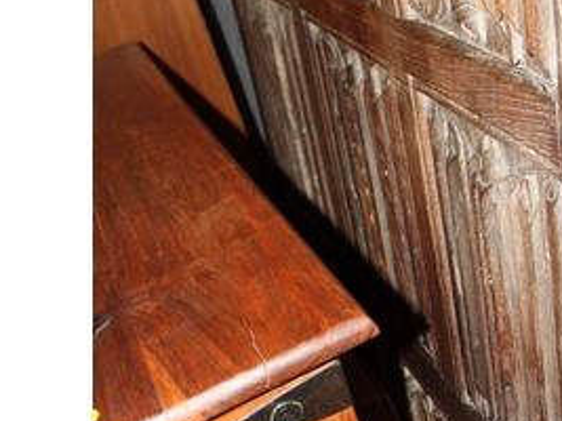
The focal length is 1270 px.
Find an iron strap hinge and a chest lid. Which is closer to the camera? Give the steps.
Iron strap hinge: pixel (272, 419), depth: about 88.8 cm
Chest lid: pixel (190, 272), depth: about 98.1 cm
Compare the depths: 88.8 < 98.1
Closer: iron strap hinge
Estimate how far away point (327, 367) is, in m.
0.893
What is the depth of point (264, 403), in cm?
88.1
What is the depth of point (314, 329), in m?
0.884
